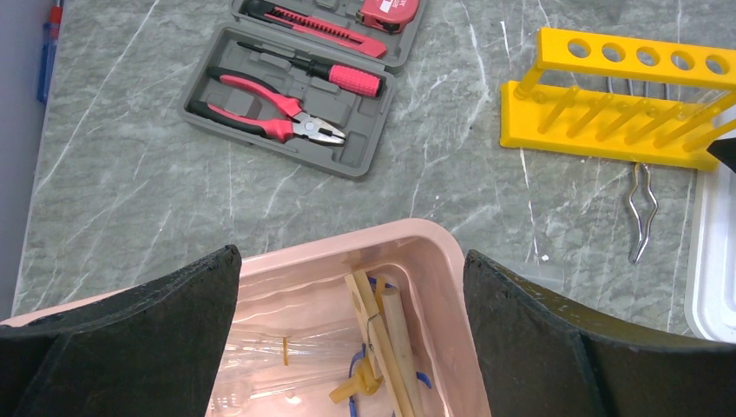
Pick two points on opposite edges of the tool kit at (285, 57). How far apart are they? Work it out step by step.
Physical size ≈ 20.2 cm
Edges: (213, 33), (394, 93)
Size in pixels = sqrt((394 - 213)^2 + (93 - 33)^2) = 191 px
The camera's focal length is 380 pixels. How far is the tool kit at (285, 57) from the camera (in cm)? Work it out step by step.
Distance from the camera = focal length * physical size / size in pixels = 380 * 20.2 / 191 = 40.2 cm
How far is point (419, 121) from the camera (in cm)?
41.2
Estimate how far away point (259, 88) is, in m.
0.382
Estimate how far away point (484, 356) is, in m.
0.121
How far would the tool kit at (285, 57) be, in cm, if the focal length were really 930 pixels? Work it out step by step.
Distance from the camera = focal length * physical size / size in pixels = 930 * 20.2 / 191 = 98.4 cm
